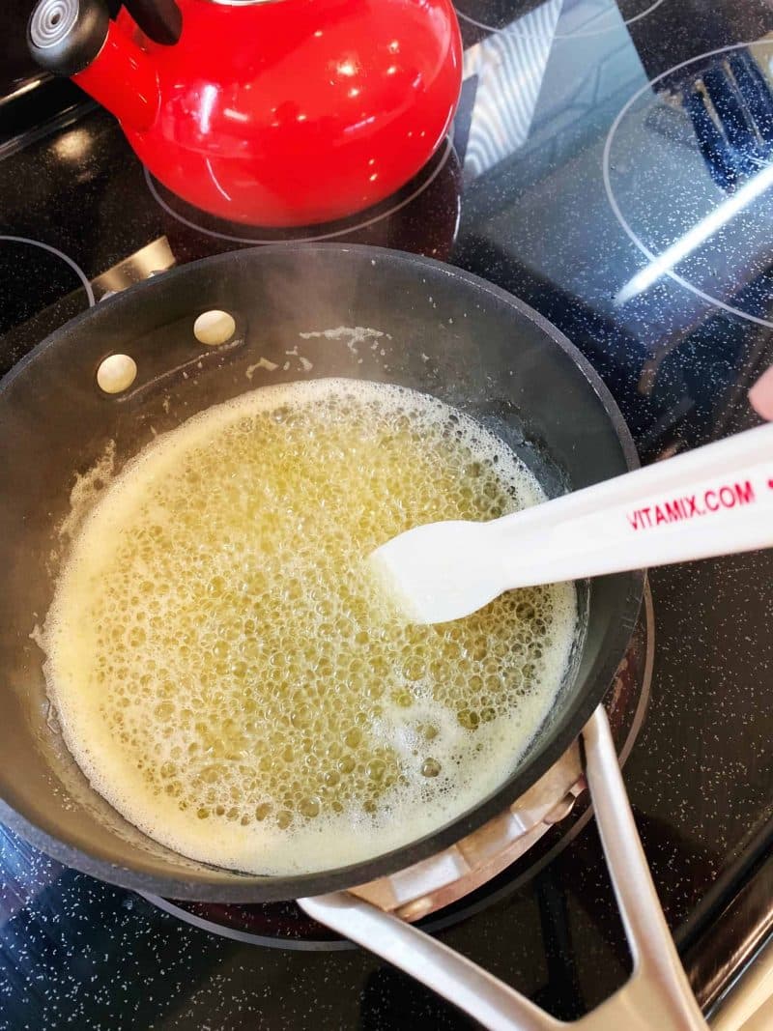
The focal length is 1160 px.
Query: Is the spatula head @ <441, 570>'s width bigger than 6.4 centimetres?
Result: nope
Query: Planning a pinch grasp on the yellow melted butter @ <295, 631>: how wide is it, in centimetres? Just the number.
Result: 20.4
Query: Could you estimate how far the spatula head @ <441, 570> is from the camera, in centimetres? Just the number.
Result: 41.9
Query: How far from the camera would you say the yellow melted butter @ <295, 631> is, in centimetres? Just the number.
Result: 45.1
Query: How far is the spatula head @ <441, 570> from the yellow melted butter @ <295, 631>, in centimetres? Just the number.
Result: 6.8
